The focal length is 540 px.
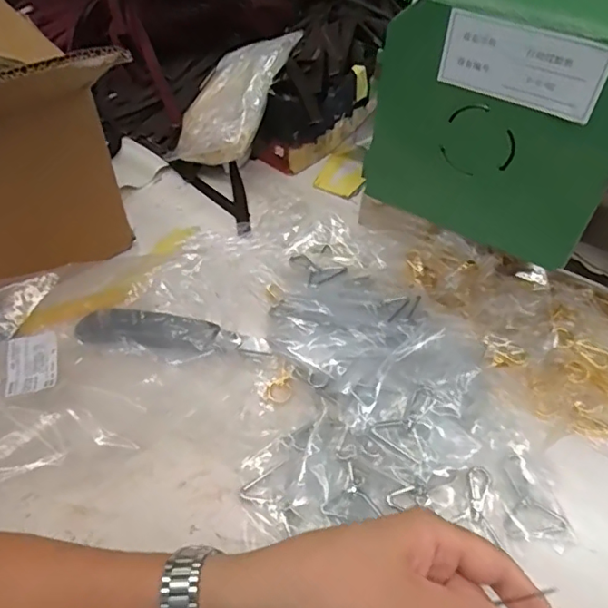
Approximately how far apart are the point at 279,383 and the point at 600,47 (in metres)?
0.340

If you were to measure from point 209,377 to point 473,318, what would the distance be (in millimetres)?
251

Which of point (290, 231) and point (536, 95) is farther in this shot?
point (290, 231)

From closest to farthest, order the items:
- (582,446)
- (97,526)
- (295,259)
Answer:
(97,526), (582,446), (295,259)

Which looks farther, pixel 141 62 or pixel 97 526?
pixel 141 62

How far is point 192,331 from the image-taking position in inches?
19.42

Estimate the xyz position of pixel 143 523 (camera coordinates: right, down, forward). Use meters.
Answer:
(-0.121, 0.165, 0.406)

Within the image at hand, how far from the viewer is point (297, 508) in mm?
399

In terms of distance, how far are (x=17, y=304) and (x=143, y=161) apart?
0.299 meters

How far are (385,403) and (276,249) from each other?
0.750 feet

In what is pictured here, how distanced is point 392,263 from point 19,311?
0.349 meters

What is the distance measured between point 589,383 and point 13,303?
1.641ft

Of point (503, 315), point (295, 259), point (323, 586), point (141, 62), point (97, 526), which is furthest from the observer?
point (141, 62)

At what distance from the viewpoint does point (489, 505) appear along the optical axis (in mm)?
419

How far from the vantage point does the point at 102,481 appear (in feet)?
1.396

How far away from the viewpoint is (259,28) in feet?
2.537

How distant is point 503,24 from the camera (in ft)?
0.942

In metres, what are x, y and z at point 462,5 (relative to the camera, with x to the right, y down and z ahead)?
(0.085, -0.160, 0.289)

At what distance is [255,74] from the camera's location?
0.619 metres

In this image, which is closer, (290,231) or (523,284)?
(523,284)

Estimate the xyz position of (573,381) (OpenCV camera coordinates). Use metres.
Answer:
(0.240, 0.069, 0.481)

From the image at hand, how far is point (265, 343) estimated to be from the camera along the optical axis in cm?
49.8

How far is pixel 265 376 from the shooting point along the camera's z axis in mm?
490
